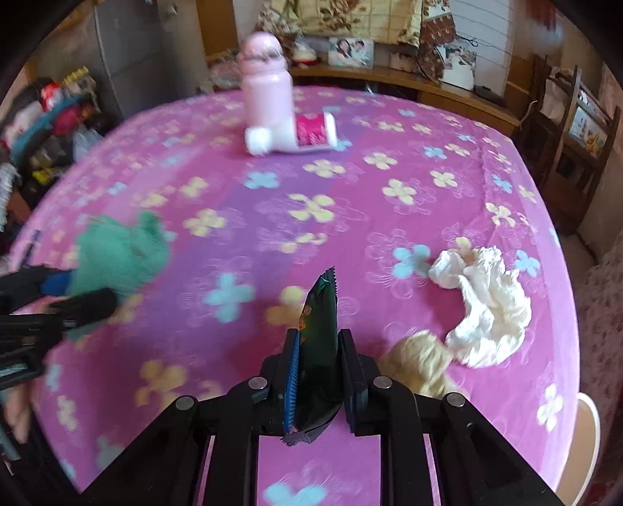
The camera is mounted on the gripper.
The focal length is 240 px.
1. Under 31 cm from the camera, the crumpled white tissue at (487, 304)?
Yes
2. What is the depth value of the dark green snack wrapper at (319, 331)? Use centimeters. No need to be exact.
11 cm
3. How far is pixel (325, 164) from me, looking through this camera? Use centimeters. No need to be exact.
26 cm
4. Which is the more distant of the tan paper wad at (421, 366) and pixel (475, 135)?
Pixel (475, 135)
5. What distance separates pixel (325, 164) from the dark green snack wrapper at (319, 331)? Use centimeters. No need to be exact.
22 cm
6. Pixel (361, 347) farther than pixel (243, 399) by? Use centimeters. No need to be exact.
8 cm
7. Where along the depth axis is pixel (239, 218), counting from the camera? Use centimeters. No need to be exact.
22 cm
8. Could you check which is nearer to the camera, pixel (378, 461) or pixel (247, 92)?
Pixel (378, 461)
